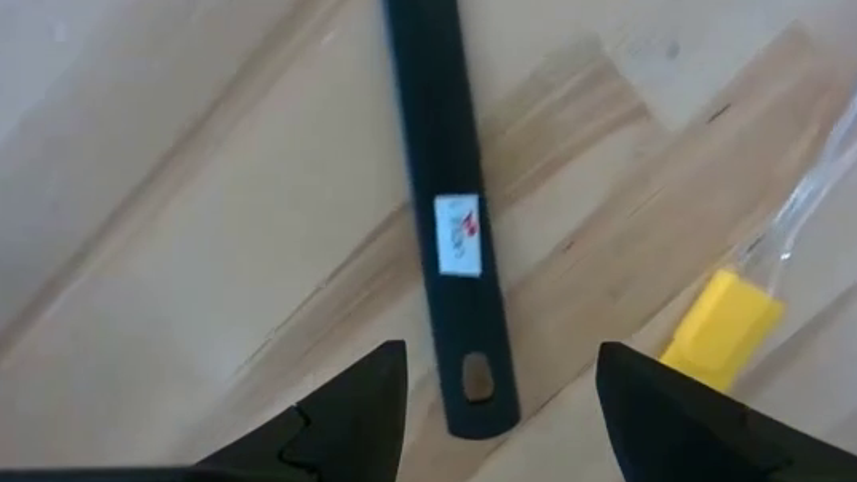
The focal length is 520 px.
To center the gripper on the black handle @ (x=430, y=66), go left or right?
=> left
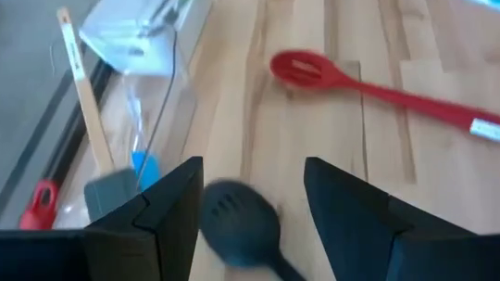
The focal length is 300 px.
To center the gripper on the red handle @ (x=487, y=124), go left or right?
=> right
